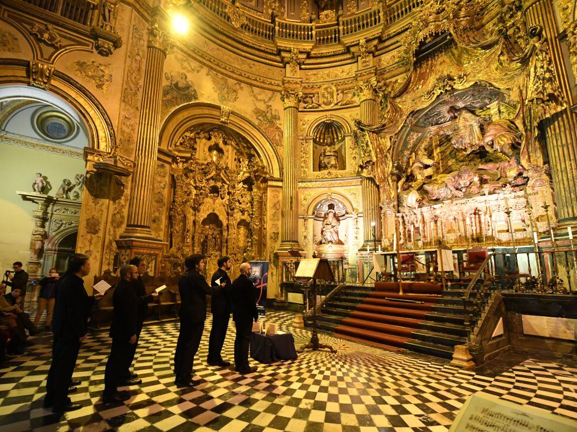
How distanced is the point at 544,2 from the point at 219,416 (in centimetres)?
1220

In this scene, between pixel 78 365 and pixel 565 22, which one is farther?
pixel 565 22

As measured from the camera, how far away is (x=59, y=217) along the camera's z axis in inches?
494

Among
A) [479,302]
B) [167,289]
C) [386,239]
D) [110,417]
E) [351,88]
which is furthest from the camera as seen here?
[351,88]

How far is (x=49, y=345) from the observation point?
5367 millimetres

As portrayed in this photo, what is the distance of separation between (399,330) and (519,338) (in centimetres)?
225

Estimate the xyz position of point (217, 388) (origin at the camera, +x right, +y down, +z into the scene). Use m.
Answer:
(-0.91, 2.22, 3.61)

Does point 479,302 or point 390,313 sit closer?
point 479,302

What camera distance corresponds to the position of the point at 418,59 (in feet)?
36.0

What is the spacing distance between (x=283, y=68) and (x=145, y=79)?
6875 mm

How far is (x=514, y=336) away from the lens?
5727mm

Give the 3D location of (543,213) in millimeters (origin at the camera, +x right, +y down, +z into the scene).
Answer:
(6910, -72, 7776)

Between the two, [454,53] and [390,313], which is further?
[454,53]

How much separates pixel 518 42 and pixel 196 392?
11881 mm

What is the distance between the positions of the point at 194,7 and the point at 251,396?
44.5ft

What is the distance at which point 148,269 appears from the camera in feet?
27.6

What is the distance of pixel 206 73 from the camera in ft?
38.5

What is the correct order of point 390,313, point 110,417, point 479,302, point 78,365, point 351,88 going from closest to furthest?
point 110,417 < point 78,365 < point 479,302 < point 390,313 < point 351,88

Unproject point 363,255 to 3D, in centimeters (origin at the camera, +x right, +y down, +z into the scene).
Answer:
(308, 164, 1161)

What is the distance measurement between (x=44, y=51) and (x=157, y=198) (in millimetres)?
4910

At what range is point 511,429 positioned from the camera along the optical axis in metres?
1.32

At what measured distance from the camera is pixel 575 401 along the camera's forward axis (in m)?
3.49

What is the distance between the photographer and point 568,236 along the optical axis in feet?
22.3
